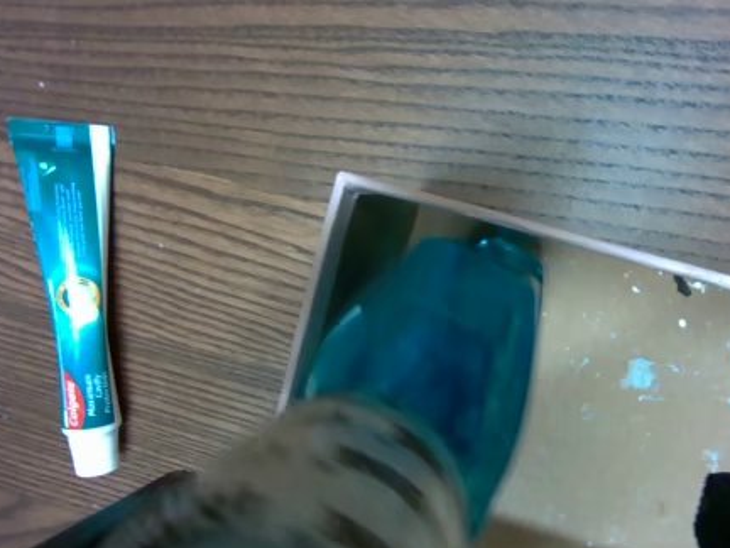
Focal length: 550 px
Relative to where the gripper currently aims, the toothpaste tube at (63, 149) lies 15.0 cm to the left and 3.7 cm up.
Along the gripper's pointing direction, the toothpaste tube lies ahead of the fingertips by 14.6 cm.
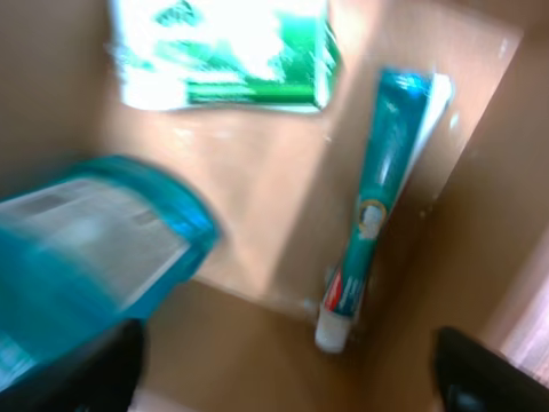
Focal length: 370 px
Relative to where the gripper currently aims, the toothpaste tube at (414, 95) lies 5.8 cm to the right and 4.4 cm up.
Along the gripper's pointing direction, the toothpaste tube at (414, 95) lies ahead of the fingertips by 10.3 cm.
